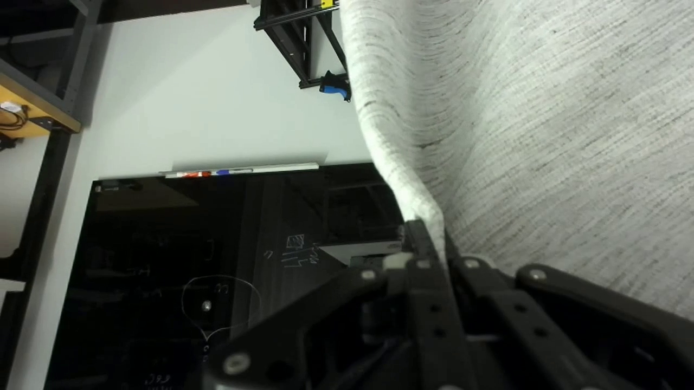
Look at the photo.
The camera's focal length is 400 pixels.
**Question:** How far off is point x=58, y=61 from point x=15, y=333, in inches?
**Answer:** approx. 46.7in

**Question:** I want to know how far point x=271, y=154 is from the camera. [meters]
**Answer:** approx. 1.525m

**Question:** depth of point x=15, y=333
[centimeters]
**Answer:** approx. 148.3cm

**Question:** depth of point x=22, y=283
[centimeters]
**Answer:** approx. 146.5cm

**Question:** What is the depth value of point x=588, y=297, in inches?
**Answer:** approx. 4.2in

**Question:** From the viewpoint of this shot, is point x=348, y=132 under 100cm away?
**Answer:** no

